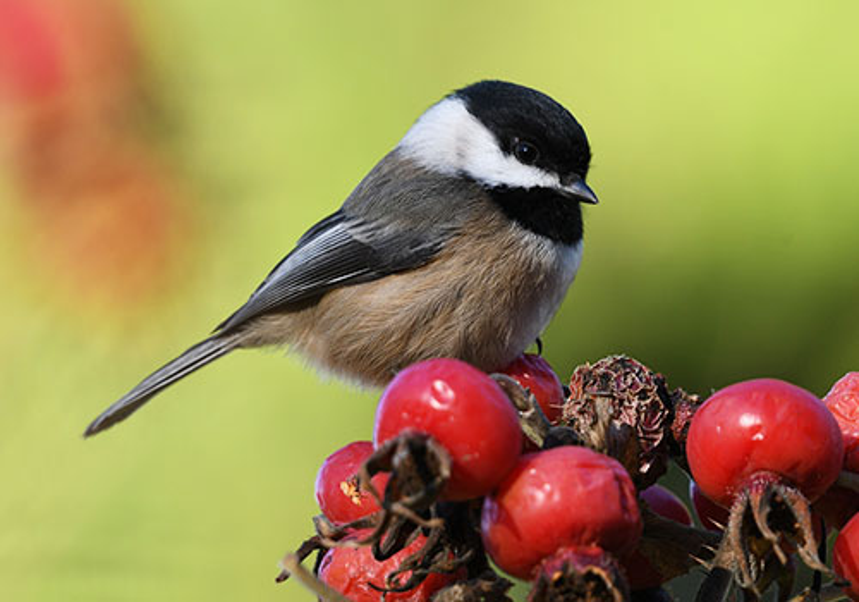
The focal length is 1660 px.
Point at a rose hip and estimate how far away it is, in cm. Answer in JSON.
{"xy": [765, 470], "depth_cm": 27.3}
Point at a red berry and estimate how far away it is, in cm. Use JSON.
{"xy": [559, 508], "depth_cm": 26.5}
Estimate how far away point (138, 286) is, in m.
0.381
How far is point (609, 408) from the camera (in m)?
0.286
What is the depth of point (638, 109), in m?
0.363
